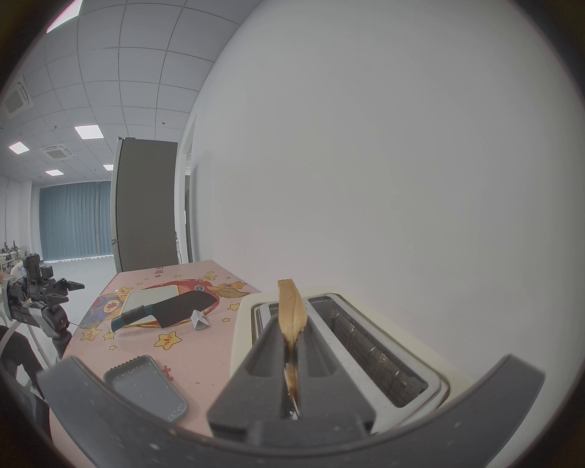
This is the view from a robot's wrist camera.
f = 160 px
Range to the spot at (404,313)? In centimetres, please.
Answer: That's 20.6 cm.
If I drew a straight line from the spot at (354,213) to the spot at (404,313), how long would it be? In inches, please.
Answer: Around 7.5 in.
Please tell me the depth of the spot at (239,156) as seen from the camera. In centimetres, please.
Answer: Roughly 59.4 cm from the viewpoint.
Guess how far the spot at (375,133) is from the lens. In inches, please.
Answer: I'd estimate 8.8 in.
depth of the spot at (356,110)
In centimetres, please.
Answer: Approximately 24.0 cm.
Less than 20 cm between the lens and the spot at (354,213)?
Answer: no
